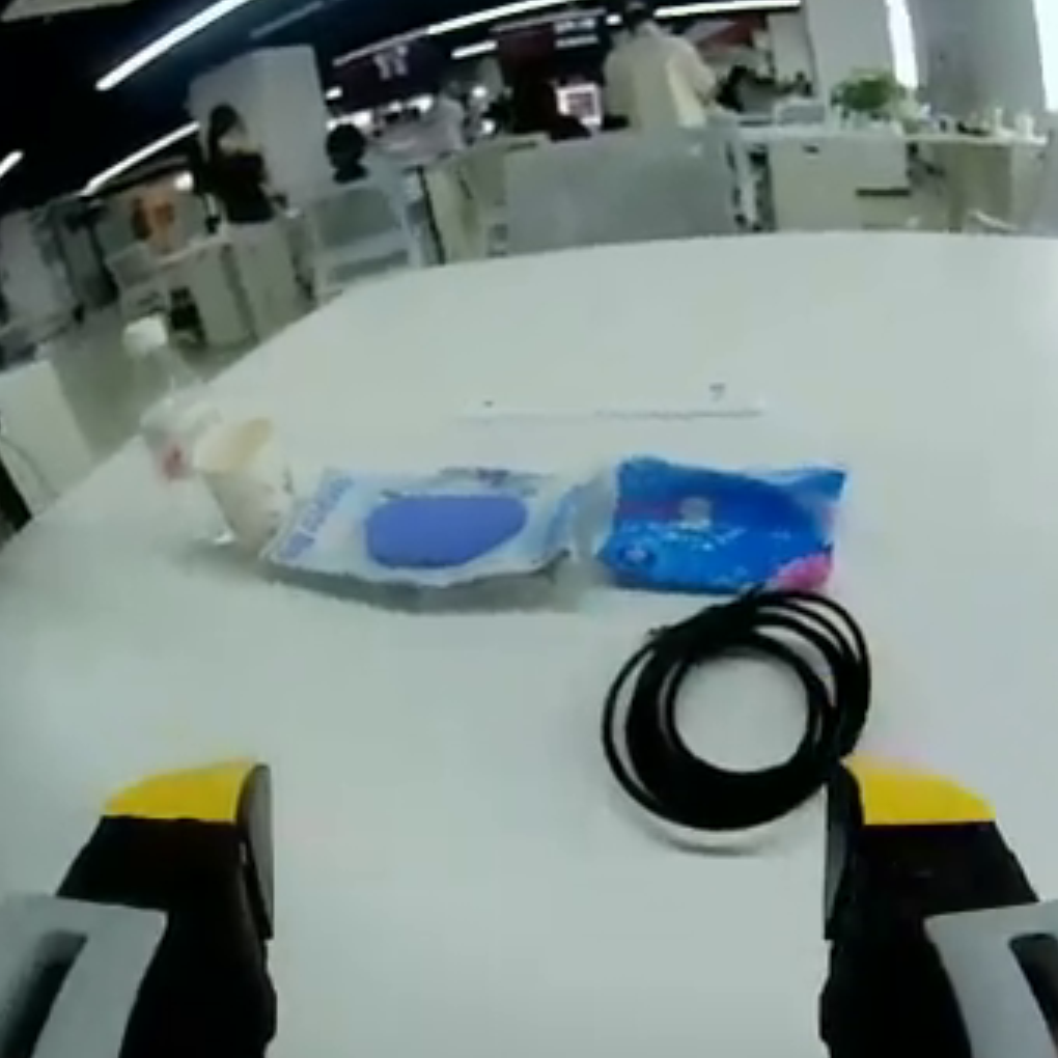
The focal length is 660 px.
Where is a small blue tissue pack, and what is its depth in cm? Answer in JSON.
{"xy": [695, 527], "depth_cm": 34.9}
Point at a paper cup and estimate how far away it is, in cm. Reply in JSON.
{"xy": [238, 462], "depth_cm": 40.5}
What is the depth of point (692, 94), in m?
2.30
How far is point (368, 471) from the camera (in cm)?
50.9
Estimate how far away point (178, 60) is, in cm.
411.6
